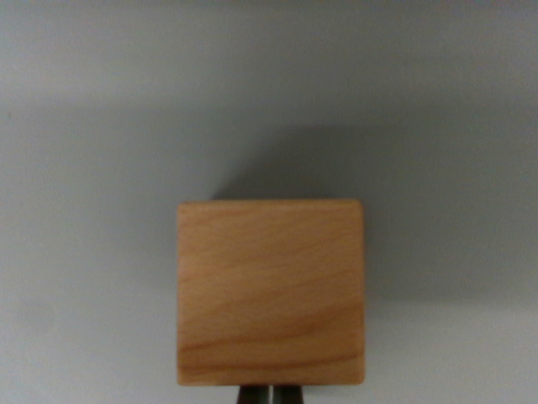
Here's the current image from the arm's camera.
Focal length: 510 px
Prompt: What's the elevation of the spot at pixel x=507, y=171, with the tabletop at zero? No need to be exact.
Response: Its height is 0.00m.

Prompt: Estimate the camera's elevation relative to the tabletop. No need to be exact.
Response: It's 0.16m up.

